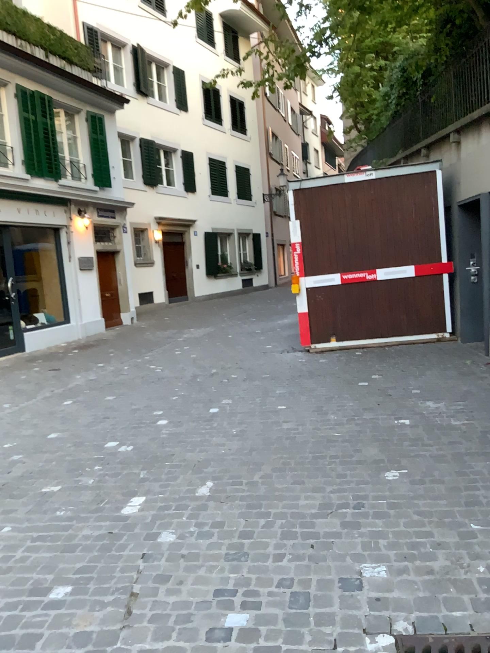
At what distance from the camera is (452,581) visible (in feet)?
7.31

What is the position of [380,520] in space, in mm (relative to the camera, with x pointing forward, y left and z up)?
(2748, -689, -1017)

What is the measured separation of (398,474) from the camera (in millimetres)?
3289

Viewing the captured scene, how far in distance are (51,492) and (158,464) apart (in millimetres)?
735

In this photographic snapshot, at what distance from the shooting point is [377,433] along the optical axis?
4.09 m

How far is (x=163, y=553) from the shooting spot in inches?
103

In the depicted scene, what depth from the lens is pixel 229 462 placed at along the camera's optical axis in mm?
3805

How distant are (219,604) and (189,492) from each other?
1160mm

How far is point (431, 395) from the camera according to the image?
4.90 meters

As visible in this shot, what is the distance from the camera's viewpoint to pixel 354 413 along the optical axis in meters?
4.68

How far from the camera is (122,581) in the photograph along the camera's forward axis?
2412 millimetres

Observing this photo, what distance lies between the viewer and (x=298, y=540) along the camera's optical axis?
2.62 m

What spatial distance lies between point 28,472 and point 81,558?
5.16ft

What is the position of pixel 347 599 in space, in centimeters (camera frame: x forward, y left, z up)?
(216, -41, -112)

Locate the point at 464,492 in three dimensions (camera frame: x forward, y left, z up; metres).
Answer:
(2.97, -1.21, -0.95)

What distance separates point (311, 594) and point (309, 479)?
116 centimetres
